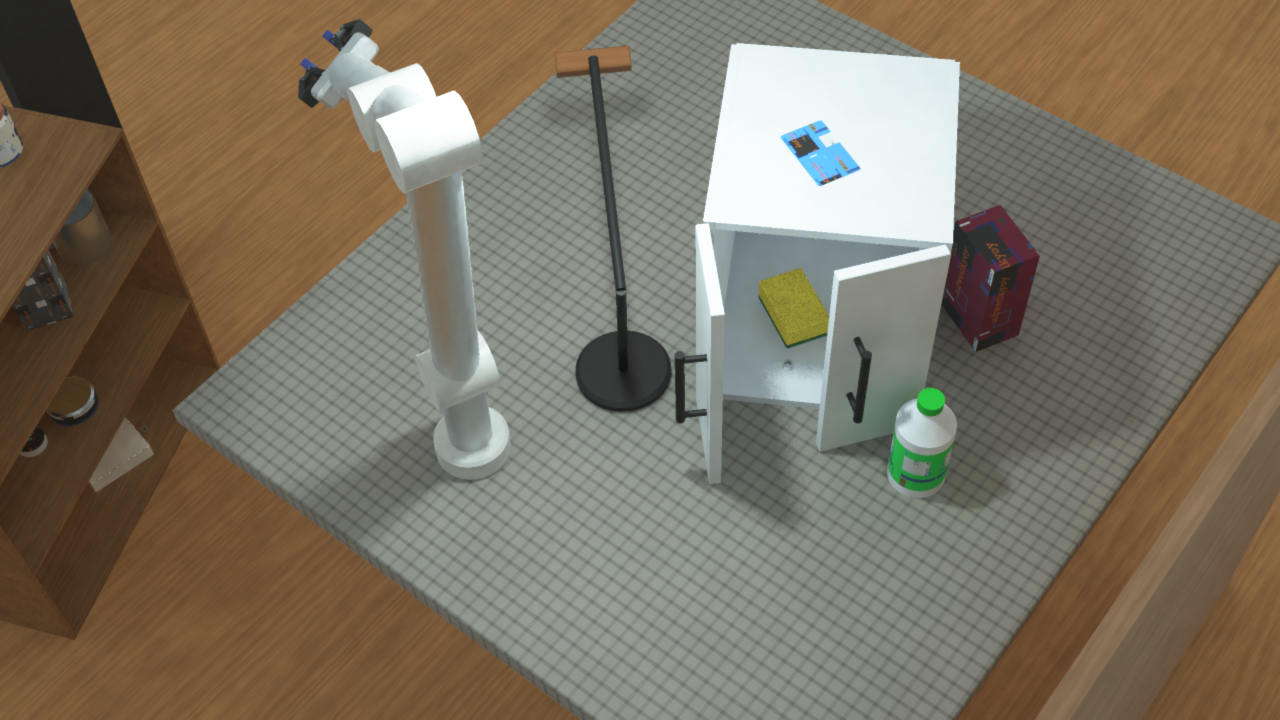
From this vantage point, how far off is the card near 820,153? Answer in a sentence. Looking through the camera, the card near 820,153 is about 1.77 m away.
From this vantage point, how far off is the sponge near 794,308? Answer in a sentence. Looking through the camera, the sponge near 794,308 is about 2.00 m away.
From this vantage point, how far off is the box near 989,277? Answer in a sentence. Looking through the camera, the box near 989,277 is about 1.90 m away.
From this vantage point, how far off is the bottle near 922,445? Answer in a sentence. Looking through the camera, the bottle near 922,445 is about 1.80 m away.
